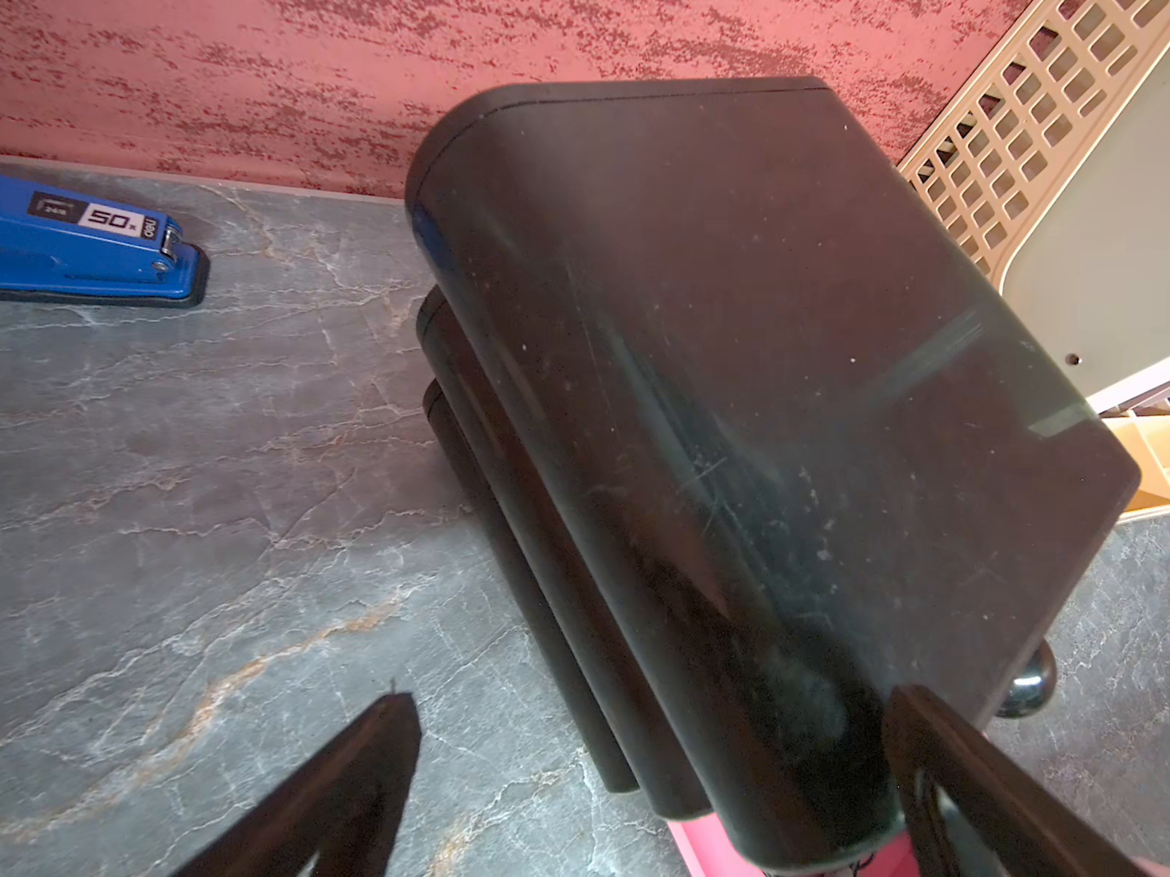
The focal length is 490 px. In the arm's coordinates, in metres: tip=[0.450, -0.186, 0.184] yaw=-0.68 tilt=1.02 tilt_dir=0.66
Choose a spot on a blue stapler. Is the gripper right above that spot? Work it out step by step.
Blue stapler: at (80, 232)
Going straight down, the gripper lands at: (529, 722)
Gap right in the image ≈ -0.226 m
Gap up in the image ≈ 0.181 m
Image right, in the arm's axes = (cos(yaw), sin(yaw)) = (cos(-0.68), sin(-0.68)) = (0.778, -0.629)
Image up, in the arm's axes = (-sin(yaw), cos(yaw)) = (0.629, 0.778)
Move = gap right × image right + gap up × image up = -0.226 × (0.778, -0.629) + 0.181 × (0.629, 0.778) = (-0.062, 0.283) m
Target = tip + move = (0.450, -0.186) + (-0.062, 0.283) = (0.388, 0.097) m
Length of the move = √((-0.062)² + 0.283²) = 0.290 m
Lined up (within 0.02 m)? 0.290 ≥ 0.02, so no
